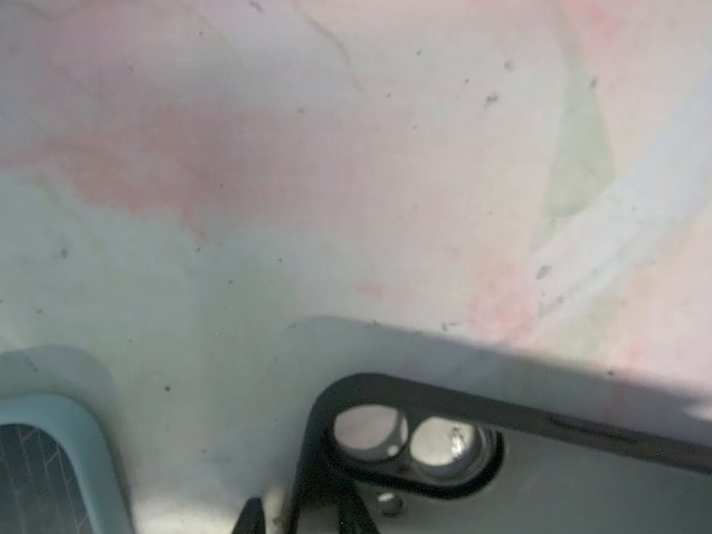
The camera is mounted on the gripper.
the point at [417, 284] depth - 9.0 centimetres
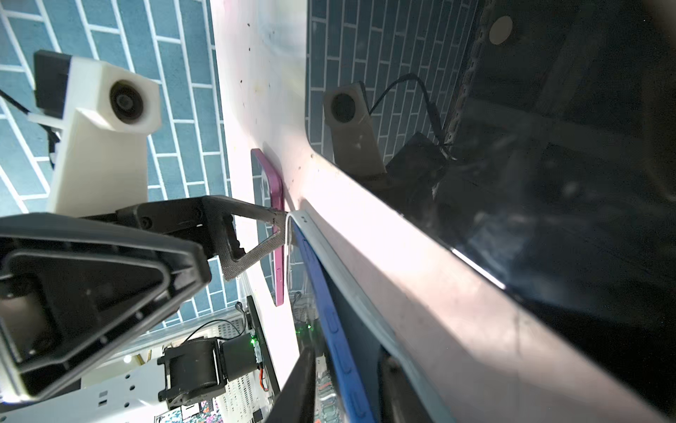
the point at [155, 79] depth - 42.8 centimetres
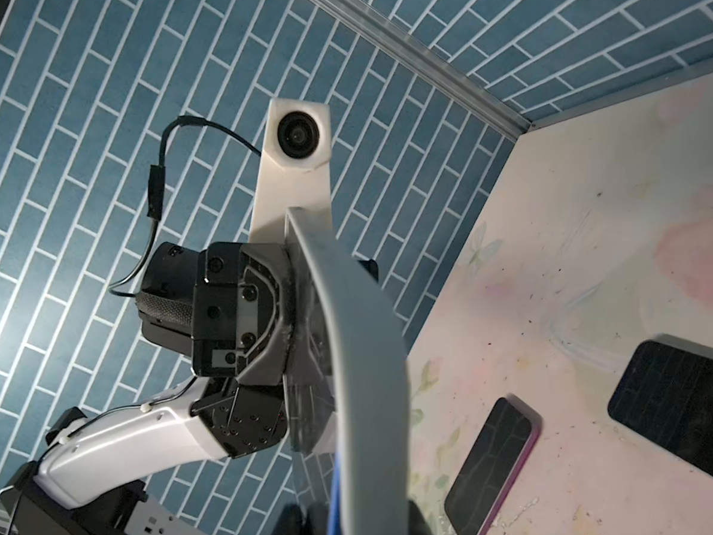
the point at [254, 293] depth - 16.8 centimetres
